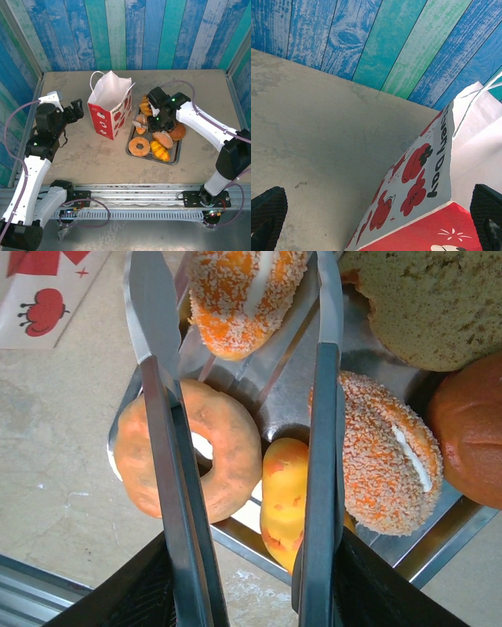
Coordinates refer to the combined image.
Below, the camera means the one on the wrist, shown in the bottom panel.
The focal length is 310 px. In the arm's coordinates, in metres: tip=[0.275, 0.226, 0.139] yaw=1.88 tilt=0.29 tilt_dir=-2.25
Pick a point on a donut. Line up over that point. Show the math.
Donut: pixel (228, 454)
Going straight down, the gripper lands at: (283, 445)
Error right in the image ≈ -0.035 m
Error up in the image ≈ -0.006 m
Image right, in the arm's axes = (cos(yaw), sin(yaw)) = (cos(1.88), sin(1.88)) = (-0.304, 0.953)
Image up, in the arm's axes = (-sin(yaw), cos(yaw)) = (-0.953, -0.304)
Move = error right · image right + error up · image up = -0.035 · (-0.304, 0.953) + (-0.006) · (-0.953, -0.304) = (0.016, -0.032) m
Target = tip + move = (0.275, 0.226) + (0.016, -0.032) = (0.291, 0.194) m
Length of the move = √(0.016² + (-0.032)²) = 0.036 m
Lined up to begin with (within 0.02 m)? 0.036 ≥ 0.02, so no
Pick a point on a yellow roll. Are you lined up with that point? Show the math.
Yellow roll: pixel (284, 494)
Going straight down, the gripper lands at: (283, 445)
Error right in the image ≈ 0.002 m
Error up in the image ≈ -0.029 m
Image right, in the arm's axes = (cos(yaw), sin(yaw)) = (cos(1.88), sin(1.88)) = (-0.304, 0.953)
Image up, in the arm's axes = (-sin(yaw), cos(yaw)) = (-0.953, -0.304)
Move = error right · image right + error up · image up = 0.002 · (-0.304, 0.953) + (-0.029) · (-0.953, -0.304) = (0.027, 0.011) m
Target = tip + move = (0.275, 0.226) + (0.027, 0.011) = (0.302, 0.237) m
Length of the move = √(0.027² + 0.011²) = 0.029 m
Lined up (within 0.02 m)? 0.029 ≥ 0.02, so no
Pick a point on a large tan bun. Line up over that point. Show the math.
Large tan bun: pixel (431, 306)
Going straight down, the gripper lands at: (283, 445)
Error right in the image ≈ 0.079 m
Error up in the image ≈ 0.083 m
Image right, in the arm's axes = (cos(yaw), sin(yaw)) = (cos(1.88), sin(1.88)) = (-0.304, 0.953)
Image up, in the arm's axes = (-sin(yaw), cos(yaw)) = (-0.953, -0.304)
Move = error right · image right + error up · image up = 0.079 · (-0.304, 0.953) + 0.083 · (-0.953, -0.304) = (-0.103, 0.050) m
Target = tip + move = (0.275, 0.226) + (-0.103, 0.050) = (0.172, 0.276) m
Length of the move = √((-0.103)² + 0.050²) = 0.114 m
Lined up to begin with (within 0.02 m)? 0.114 ≥ 0.02, so no
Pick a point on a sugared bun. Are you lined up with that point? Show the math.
Sugared bun: pixel (239, 298)
Going straight down, the gripper lands at: (283, 445)
Error right in the image ≈ -0.021 m
Error up in the image ≈ 0.085 m
Image right, in the arm's axes = (cos(yaw), sin(yaw)) = (cos(1.88), sin(1.88)) = (-0.304, 0.953)
Image up, in the arm's axes = (-sin(yaw), cos(yaw)) = (-0.953, -0.304)
Move = error right · image right + error up · image up = -0.021 · (-0.304, 0.953) + 0.085 · (-0.953, -0.304) = (-0.075, -0.046) m
Target = tip + move = (0.275, 0.226) + (-0.075, -0.046) = (0.200, 0.180) m
Length of the move = √((-0.075)² + (-0.046)²) = 0.088 m
Lined up (within 0.02 m)? 0.088 ≥ 0.02, so no
